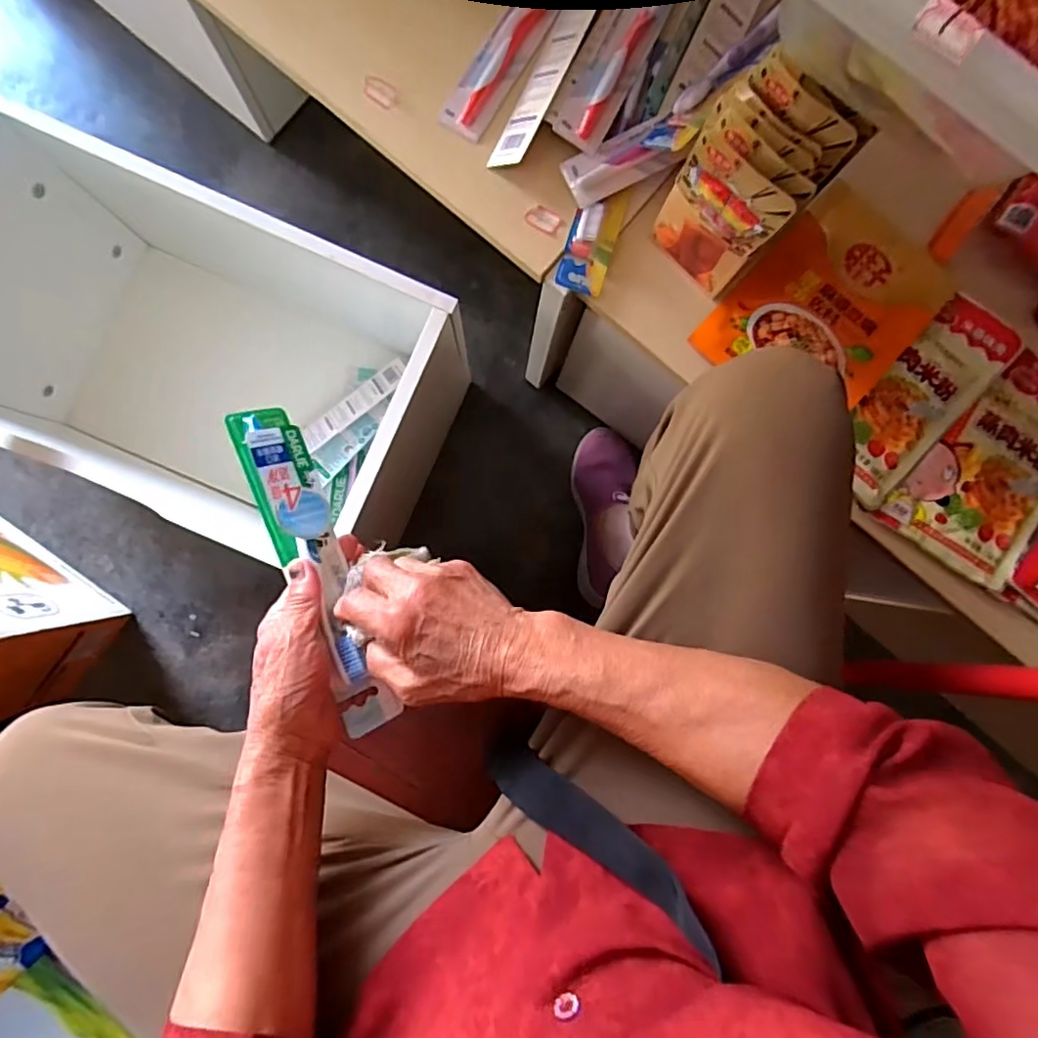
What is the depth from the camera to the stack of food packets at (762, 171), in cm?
43.5
